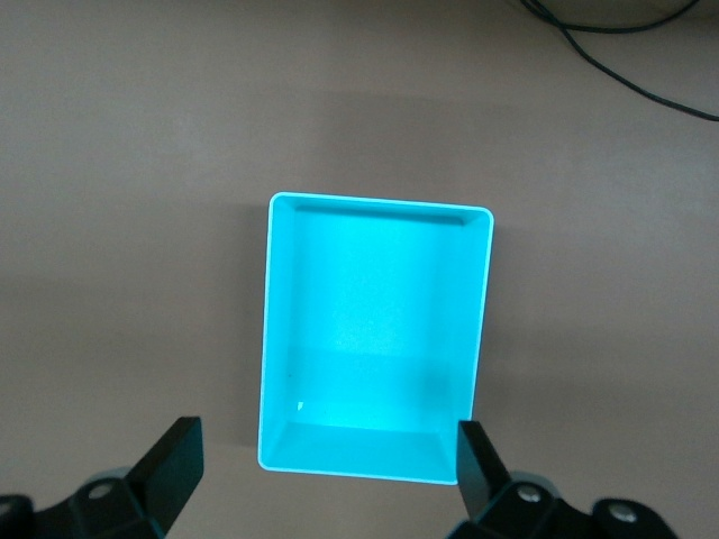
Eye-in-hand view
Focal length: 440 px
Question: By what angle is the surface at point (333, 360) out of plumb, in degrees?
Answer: 89

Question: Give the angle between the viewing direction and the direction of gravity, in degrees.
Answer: 7

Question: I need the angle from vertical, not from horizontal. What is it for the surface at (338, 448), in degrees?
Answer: 3

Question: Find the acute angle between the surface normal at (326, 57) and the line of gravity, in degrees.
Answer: 0

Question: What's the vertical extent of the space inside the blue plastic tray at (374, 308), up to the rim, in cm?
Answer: 9.9

